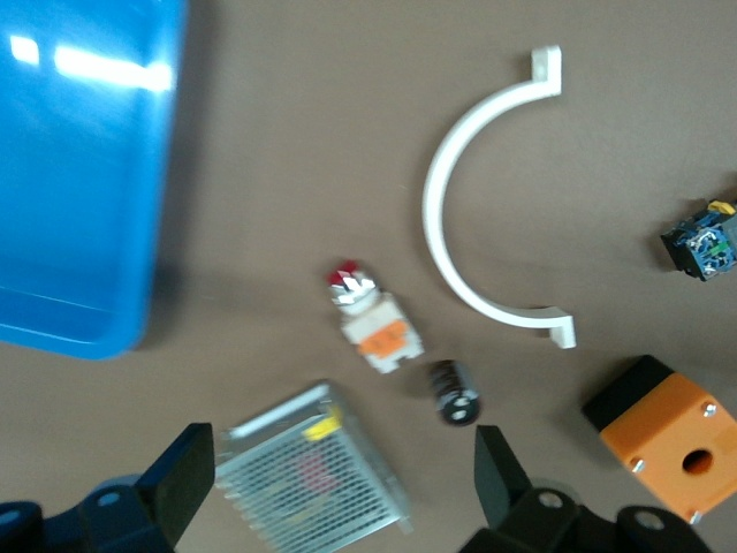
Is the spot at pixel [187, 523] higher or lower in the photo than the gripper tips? Lower.
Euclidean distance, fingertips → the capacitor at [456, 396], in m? About 0.147 m.
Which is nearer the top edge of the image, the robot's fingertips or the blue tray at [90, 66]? The blue tray at [90, 66].
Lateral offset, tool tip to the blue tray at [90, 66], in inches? Left 6.5 in.
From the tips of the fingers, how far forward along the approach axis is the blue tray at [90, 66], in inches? About 5.0 in.
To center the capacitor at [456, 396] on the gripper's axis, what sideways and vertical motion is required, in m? Right 0.066 m, down 0.026 m.
